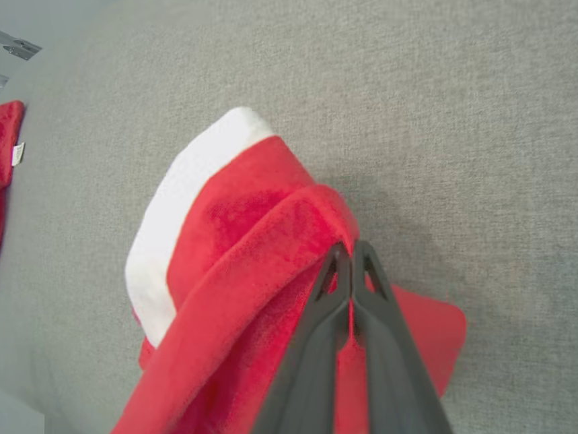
The distance from the camera to the surface at (449,137) comes out to 15.3 centimetres.
From the lens, the surface at (318,72) is about 20.2 centimetres away.
In this image, the depth of the surface at (411,21) is roughly 17.1 centimetres.
Between the surface at (370,71) and the surface at (484,174), the more distant from the lens is the surface at (370,71).
